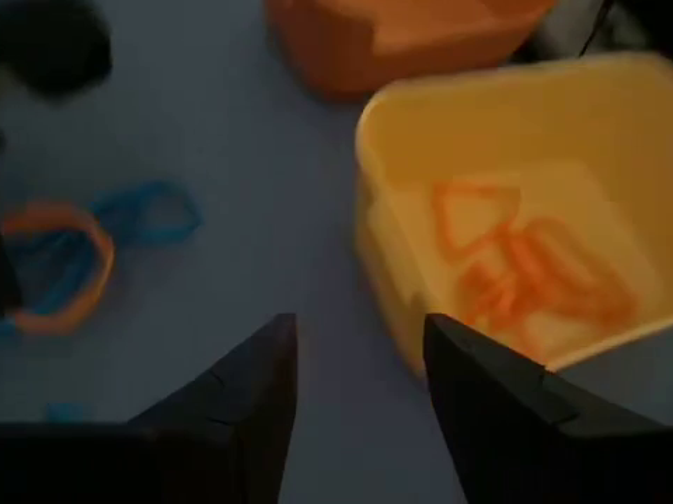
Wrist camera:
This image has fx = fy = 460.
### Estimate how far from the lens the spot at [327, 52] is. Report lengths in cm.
28.0

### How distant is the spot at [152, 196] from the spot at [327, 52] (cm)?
13.7

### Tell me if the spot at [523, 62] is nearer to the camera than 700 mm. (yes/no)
yes

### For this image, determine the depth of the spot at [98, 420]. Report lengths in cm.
19.9

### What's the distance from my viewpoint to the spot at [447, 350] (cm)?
9.0

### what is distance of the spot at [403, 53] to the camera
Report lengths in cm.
28.5

